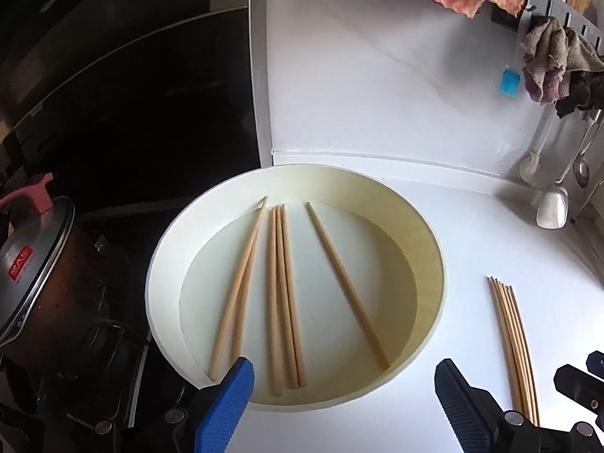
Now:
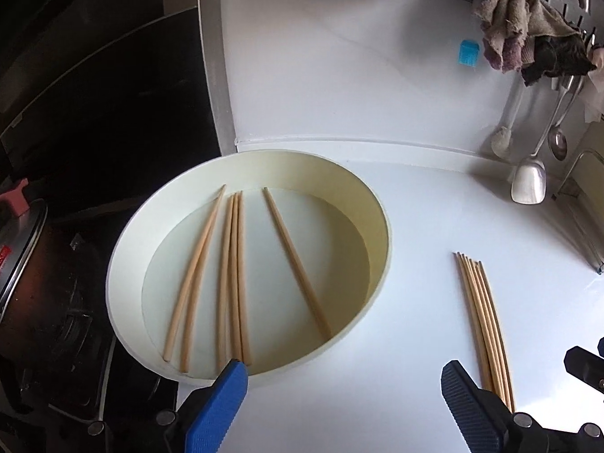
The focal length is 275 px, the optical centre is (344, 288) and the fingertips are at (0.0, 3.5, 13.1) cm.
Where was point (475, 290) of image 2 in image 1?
[508, 314]
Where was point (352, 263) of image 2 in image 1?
[400, 285]
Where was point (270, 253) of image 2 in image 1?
[318, 270]
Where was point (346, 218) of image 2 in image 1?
[390, 239]
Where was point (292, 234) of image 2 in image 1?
[339, 252]
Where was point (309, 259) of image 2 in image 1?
[358, 279]
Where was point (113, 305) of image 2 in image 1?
[155, 317]
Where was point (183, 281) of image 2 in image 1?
[229, 294]
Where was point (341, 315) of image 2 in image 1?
[394, 340]
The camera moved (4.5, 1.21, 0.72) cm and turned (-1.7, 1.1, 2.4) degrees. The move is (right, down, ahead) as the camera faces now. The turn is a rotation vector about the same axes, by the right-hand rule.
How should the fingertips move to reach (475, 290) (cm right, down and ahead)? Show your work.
Same point in image 1: (508, 314)
Lens distortion: too large to triangulate
Estimated depth ~ 30.0 cm
Right of the camera ~ 15.6 cm
Down from the camera ~ 0.2 cm
Offset = (right, down, depth) - fingertips = (15.6, 0.2, 30.0) - (0.0, 3.5, 13.1) = (15.6, -3.3, 16.9) cm
Would closing now pinch that exact spot? no
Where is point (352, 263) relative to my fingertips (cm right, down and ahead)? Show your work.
Same point in image 1: (400, 285)
Lens distortion: small
Corrected for the turn = (400, 285) rotated by (1.7, -1.1, -2.4) degrees = (394, 275)
Disparity in x = 394 - 352 = 42 px
Pixels from centre = 394 - 344 = 50 px
Depth = (focal length * move right - pixels from centre * move ahead) / disparity = (275 * 4.5 - 50 * 0.72) / 42 = (1237.5 - 36) / 42 = 1201.5 / 42 = 28.6 cm
Right of the camera = (x - centre x) * depth / focal length = (352 - 344) * 28.6 / 275 = 0.8 cm
Down from the camera = (y - centre y) * depth / focal length = (263 - 288) * 28.6 / 275 = -2.6 cm
Offset = (right, down, depth) - fingertips = (0.8, -2.6, 28.6) - (0.0, 3.5, 13.1) = (0.8, -6.1, 15.5) cm
Would closing now pinch that exact spot? no
